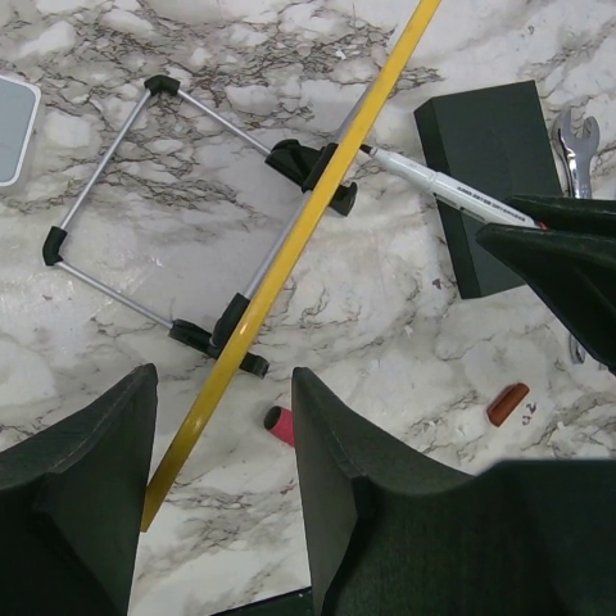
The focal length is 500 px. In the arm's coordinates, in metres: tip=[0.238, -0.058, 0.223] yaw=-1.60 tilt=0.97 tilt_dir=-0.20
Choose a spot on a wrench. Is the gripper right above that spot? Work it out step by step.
Wrench: pixel (578, 150)
Going straight down, the gripper lands at: (224, 378)
Gap right in the picture: about 0.352 m
Gap up in the picture: about 0.181 m
Picture right, in the arm's axes = (cos(yaw), sin(yaw)) = (cos(-1.60), sin(-1.60)) = (-0.029, -1.000)
Picture up, in the arm's axes = (-sin(yaw), cos(yaw)) = (1.000, -0.029)
Move = gap right * picture right + gap up * picture up = 0.352 * (-0.029, -1.000) + 0.181 * (1.000, -0.029) = (0.171, -0.357) m
Target = tip + move = (0.238, -0.058) + (0.171, -0.357) = (0.409, -0.415) m
Length of the move = sqrt(0.171^2 + (-0.357)^2) = 0.396 m
Lined up (within 0.02 m)? 0.396 >= 0.02, so no
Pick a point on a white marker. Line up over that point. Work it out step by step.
White marker: pixel (463, 198)
Going straight down, the gripper lands at: (224, 378)
Gap right in the picture: about 0.109 m
Gap up in the picture: about 0.071 m
Picture right, in the arm's axes = (cos(yaw), sin(yaw)) = (cos(-1.60), sin(-1.60)) = (-0.029, -1.000)
Picture up, in the arm's axes = (-sin(yaw), cos(yaw)) = (1.000, -0.029)
Move = gap right * picture right + gap up * picture up = 0.109 * (-0.029, -1.000) + 0.071 * (1.000, -0.029) = (0.068, -0.111) m
Target = tip + move = (0.238, -0.058) + (0.068, -0.111) = (0.306, -0.169) m
Length of the move = sqrt(0.068^2 + (-0.111)^2) = 0.130 m
Already lined up (within 0.02 m)? 0.130 >= 0.02, so no
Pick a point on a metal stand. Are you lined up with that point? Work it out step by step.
Metal stand: pixel (295, 159)
Going straight down, the gripper lands at: (224, 378)
Gap right in the picture: about 0.092 m
Gap up in the picture: about 0.149 m
Picture right, in the arm's axes = (cos(yaw), sin(yaw)) = (cos(-1.60), sin(-1.60)) = (-0.029, -1.000)
Picture up, in the arm's axes = (-sin(yaw), cos(yaw)) = (1.000, -0.029)
Move = gap right * picture right + gap up * picture up = 0.092 * (-0.029, -1.000) + 0.149 * (1.000, -0.029) = (0.146, -0.096) m
Target = tip + move = (0.238, -0.058) + (0.146, -0.096) = (0.384, -0.154) m
Length of the move = sqrt(0.146^2 + (-0.096)^2) = 0.175 m
Lined up (within 0.02 m)? 0.175 >= 0.02, so no
